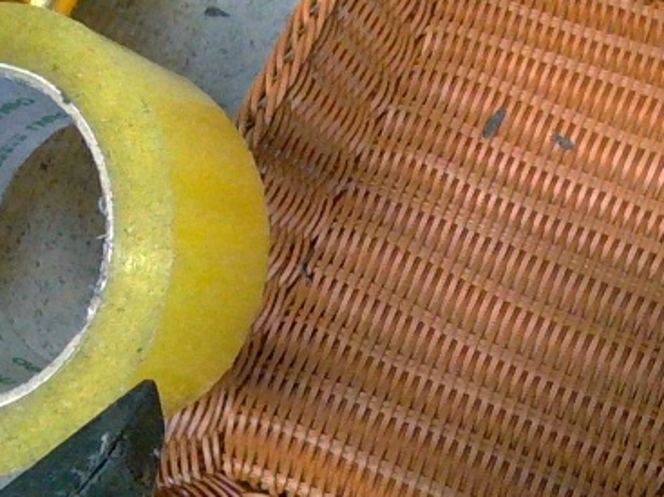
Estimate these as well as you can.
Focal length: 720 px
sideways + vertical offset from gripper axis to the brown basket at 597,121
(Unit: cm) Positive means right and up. +8.7, -4.6
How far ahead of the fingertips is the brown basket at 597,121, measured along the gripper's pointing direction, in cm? 22.9
